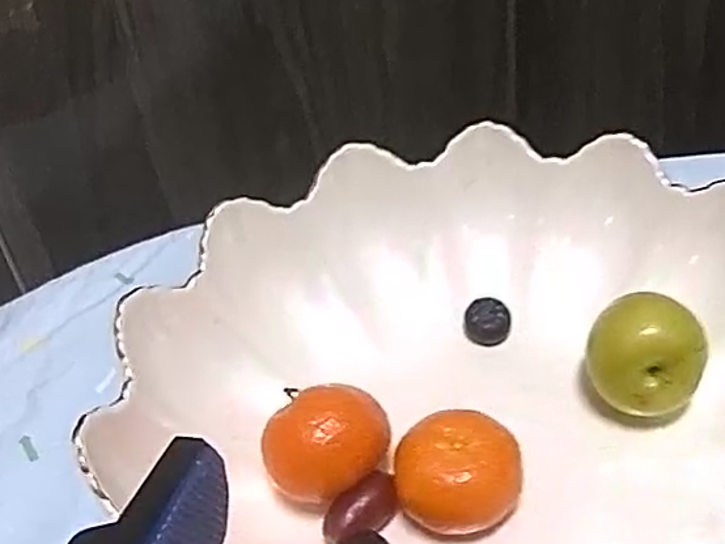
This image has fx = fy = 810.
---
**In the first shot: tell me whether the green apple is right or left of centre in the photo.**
right

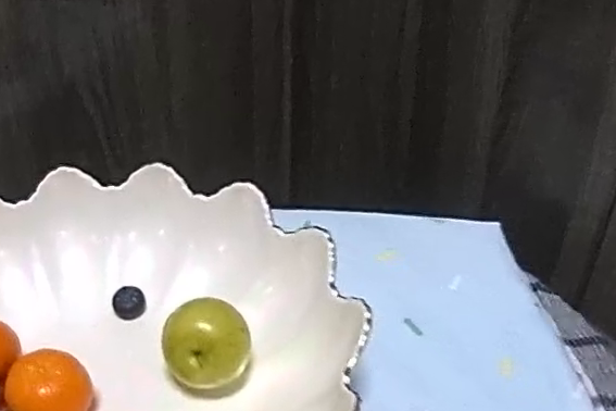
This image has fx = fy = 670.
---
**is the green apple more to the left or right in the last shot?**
left

